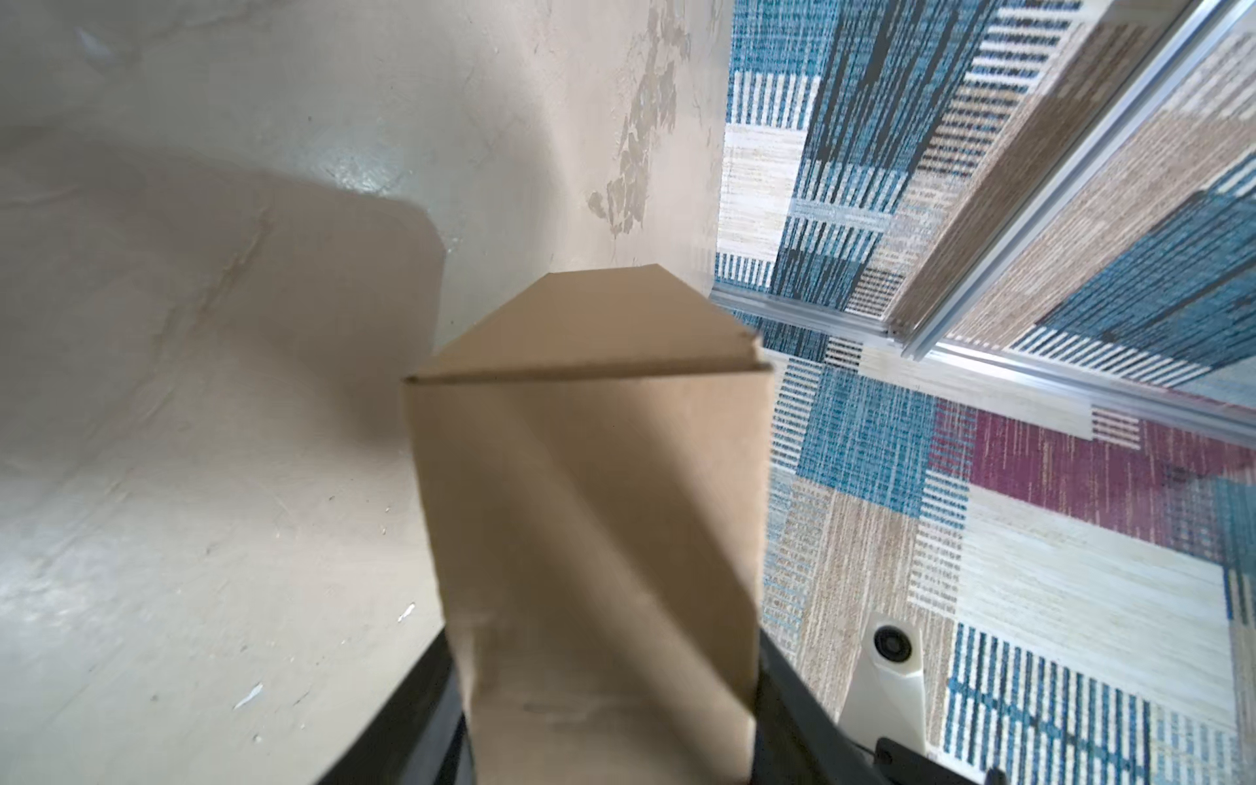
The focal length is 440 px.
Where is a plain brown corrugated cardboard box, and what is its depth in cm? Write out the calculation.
Location: (591, 415)
Endpoints: (427, 525), (764, 525)
Apparent size = 764 - 427 = 337 px
Physical size ≈ 4.6 cm
Distance = focal length × physical size / apparent size = 440 × 4.6 / 337 = 6.0 cm
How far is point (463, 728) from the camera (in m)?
0.078
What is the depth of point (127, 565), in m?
0.116
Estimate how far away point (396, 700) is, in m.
0.069
